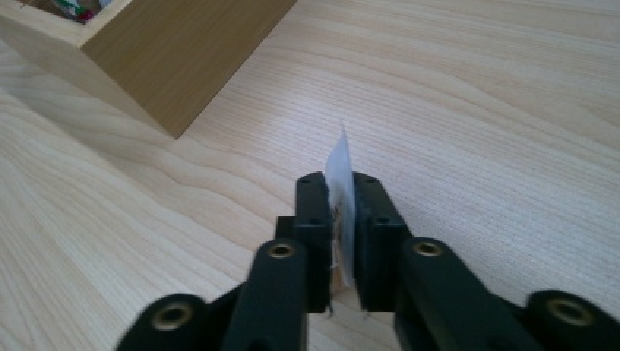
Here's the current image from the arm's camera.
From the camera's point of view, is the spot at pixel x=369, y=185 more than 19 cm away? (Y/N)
N
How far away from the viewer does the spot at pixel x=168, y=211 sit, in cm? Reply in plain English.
In camera coordinates, the spot at pixel x=168, y=211 has a depth of 18.0 cm.
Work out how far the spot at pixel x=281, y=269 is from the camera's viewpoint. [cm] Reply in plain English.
Relative to the camera, the spot at pixel x=281, y=269 sits at a depth of 6.4 cm.
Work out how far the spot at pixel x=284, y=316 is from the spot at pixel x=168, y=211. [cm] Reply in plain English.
As the crow flies, the spot at pixel x=284, y=316 to the spot at pixel x=168, y=211 is 14.9 cm.
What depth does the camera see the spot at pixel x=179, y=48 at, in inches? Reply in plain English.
From where the picture was taken, the spot at pixel x=179, y=48 is about 7.2 in away.
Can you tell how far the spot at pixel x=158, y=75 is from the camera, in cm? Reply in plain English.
From the lens, the spot at pixel x=158, y=75 is about 17.8 cm away.
